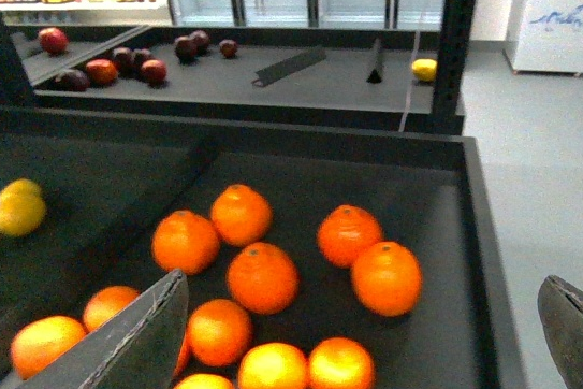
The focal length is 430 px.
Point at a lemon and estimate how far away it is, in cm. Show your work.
Pixel: (18, 214)
Edge pixels: (18, 193), (18, 235)
Span in the image = 235 - 193 = 42 px
Physical span ≈ 7.3 cm
Depth = focal length × physical span / span in the image = 430 × 7.3 / 42 = 74.7 cm
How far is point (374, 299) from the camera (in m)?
0.531
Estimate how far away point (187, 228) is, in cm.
62.6
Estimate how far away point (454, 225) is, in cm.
72.8
